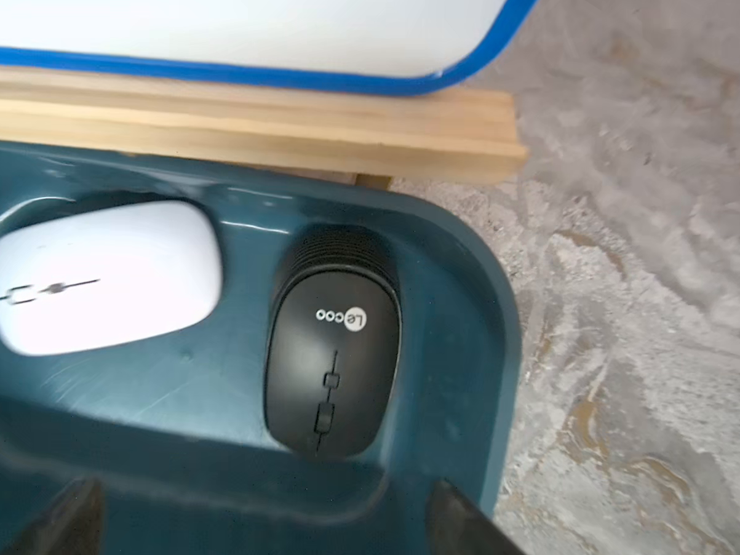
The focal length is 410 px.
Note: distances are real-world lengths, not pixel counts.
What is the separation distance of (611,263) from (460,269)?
0.106 meters

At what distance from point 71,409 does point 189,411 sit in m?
0.062

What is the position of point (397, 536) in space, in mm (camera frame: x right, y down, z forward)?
(10, 114, 208)

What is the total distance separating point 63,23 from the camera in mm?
90

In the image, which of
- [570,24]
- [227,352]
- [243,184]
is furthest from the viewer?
[570,24]

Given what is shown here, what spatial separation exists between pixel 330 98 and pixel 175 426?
0.551ft

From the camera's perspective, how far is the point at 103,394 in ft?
0.610

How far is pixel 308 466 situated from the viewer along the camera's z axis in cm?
21.3

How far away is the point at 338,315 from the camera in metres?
0.181

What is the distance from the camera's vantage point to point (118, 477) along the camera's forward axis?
0.619 feet

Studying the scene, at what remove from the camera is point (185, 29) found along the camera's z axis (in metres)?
0.096

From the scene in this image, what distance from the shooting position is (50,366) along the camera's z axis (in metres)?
0.178

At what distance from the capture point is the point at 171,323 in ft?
0.570

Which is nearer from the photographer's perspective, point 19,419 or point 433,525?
point 433,525

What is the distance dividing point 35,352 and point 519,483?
0.814ft

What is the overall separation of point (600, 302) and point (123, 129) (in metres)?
0.229

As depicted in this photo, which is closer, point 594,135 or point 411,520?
point 411,520

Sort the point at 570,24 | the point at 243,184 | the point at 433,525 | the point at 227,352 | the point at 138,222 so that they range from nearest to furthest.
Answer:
1. the point at 433,525
2. the point at 243,184
3. the point at 138,222
4. the point at 227,352
5. the point at 570,24

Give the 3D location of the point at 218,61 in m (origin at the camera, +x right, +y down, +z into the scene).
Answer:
(-0.042, -0.056, 0.107)

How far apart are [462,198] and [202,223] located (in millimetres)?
128

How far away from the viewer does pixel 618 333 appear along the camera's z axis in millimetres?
243

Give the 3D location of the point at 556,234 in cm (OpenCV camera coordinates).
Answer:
(8.6, -2.0, 23.1)

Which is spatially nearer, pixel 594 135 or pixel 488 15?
pixel 488 15
